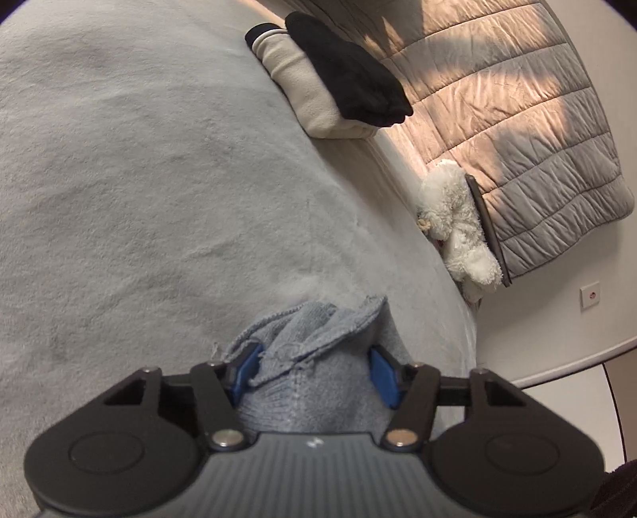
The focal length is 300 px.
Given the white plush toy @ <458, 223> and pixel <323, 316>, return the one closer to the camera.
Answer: The closer one is pixel <323, 316>.
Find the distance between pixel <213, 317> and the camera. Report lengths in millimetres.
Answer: 144 millimeters or so.
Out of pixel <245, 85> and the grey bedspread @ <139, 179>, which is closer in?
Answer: The grey bedspread @ <139, 179> is closest.
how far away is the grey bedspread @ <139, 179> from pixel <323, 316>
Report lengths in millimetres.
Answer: Looks like 121 millimeters.
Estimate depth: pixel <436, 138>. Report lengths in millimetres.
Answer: Approximately 620 millimeters.
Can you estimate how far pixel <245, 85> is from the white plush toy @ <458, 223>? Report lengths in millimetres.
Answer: Around 466 millimeters, point to point.
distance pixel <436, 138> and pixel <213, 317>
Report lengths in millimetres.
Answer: That's roughly 694 millimeters.
